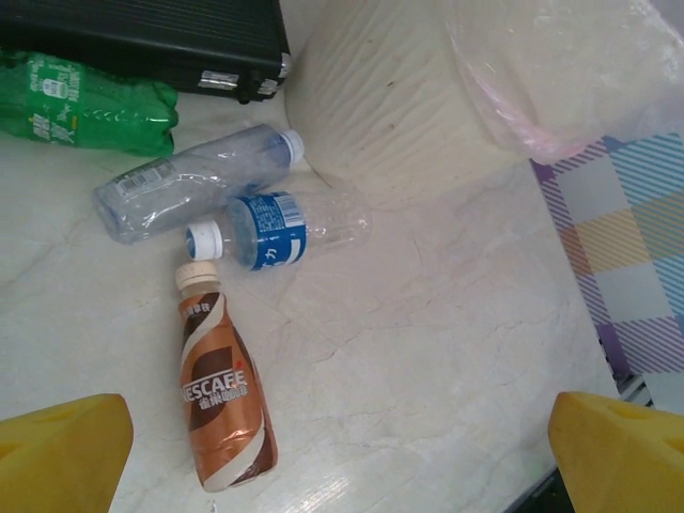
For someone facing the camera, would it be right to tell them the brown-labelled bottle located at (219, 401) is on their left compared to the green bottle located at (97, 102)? Yes.
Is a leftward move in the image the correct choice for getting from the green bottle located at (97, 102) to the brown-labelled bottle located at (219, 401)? No.
